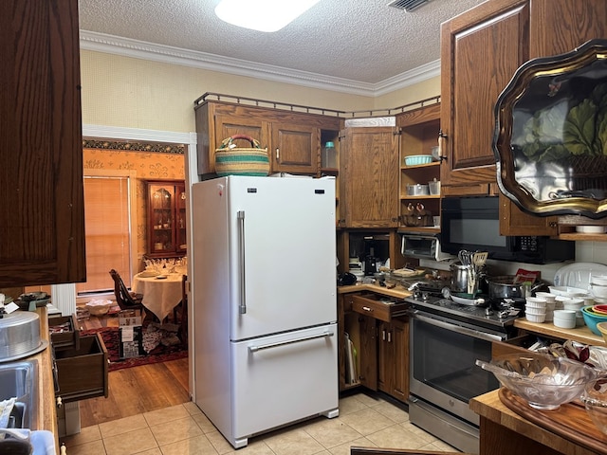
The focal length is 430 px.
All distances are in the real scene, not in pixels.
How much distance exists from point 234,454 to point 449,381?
4.57 feet

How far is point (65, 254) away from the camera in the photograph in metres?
0.73

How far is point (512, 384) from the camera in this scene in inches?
45.5

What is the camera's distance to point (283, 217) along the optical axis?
9.25 feet

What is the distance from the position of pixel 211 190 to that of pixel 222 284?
0.64 meters

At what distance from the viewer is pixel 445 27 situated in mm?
2209

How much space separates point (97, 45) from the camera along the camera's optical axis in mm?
2896

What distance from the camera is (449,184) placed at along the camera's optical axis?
2.26 metres

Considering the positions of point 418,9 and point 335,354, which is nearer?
point 418,9

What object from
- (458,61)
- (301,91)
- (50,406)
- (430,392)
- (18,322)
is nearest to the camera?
(50,406)

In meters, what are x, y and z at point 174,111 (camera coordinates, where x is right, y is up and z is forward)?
(-0.96, 0.87, 3.21)

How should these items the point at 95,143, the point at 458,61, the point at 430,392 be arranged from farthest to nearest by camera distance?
the point at 95,143
the point at 430,392
the point at 458,61

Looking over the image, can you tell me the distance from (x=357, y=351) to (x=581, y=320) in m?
1.69

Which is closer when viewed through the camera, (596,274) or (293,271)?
(596,274)

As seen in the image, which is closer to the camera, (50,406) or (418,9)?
(50,406)

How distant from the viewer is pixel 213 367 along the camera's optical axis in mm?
2961

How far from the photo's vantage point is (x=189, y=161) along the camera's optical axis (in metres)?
3.29

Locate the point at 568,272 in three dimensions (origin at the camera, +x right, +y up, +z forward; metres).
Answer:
(1.54, -0.26, 2.49)

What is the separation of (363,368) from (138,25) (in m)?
2.90

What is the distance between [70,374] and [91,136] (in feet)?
5.24

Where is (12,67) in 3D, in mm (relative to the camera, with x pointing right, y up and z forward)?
(-465, 256, 686)

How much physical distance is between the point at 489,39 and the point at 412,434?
7.80 ft

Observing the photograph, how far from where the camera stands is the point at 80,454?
2.65 meters
